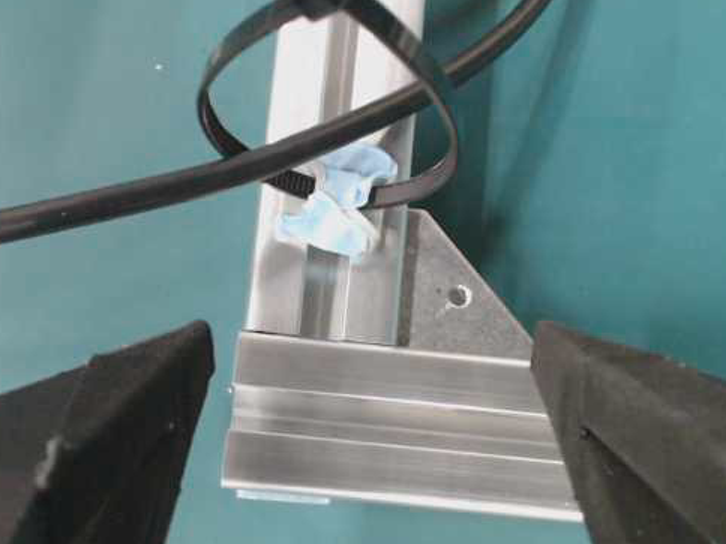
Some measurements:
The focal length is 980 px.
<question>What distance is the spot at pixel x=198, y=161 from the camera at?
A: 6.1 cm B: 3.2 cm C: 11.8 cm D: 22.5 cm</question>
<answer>D: 22.5 cm</answer>
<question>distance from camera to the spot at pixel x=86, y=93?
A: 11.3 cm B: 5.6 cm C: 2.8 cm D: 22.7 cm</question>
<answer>D: 22.7 cm</answer>
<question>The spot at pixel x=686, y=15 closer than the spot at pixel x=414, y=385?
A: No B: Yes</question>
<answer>A: No</answer>
